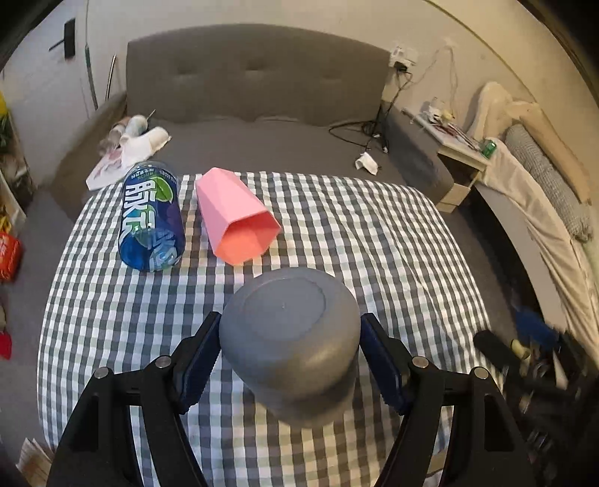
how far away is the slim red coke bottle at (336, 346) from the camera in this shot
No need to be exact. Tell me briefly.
I can't spot any slim red coke bottle.
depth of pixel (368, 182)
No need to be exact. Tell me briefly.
Looks like 346 millimeters.
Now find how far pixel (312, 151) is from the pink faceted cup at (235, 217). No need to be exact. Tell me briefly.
Around 676 millimeters, point to point.
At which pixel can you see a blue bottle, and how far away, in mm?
(151, 221), 164 millimeters
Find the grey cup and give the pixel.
(288, 337)
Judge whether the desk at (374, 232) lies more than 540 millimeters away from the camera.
Nope.
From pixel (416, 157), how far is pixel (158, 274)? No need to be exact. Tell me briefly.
Around 882 millimeters, point to point.
